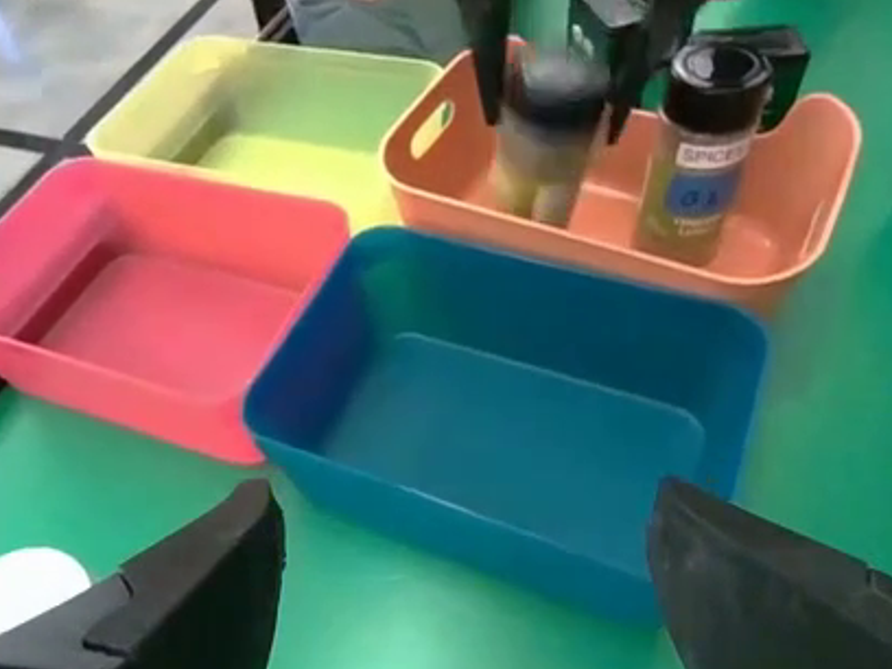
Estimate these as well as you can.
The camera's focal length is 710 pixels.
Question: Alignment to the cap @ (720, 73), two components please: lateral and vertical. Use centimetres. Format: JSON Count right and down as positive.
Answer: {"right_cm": 13.2, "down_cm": -8.2}

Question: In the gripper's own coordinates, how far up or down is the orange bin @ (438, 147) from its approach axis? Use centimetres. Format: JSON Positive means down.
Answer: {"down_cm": -4.9}

